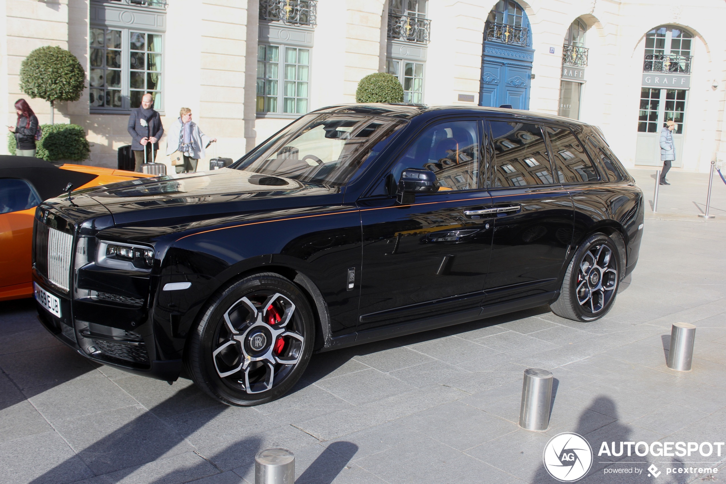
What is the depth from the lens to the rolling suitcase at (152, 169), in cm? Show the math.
Edges: (141, 167), (166, 169)
Physical span across the line of sight ~ 32.5 cm
Span in the image = sqrt((166 - 141)**2 + (169 - 167)**2) = 25 px
Focal length ~ 650 px
Depth = focal length * physical span / span in the image = 650 * 32.5 / 25 = 845.0 cm
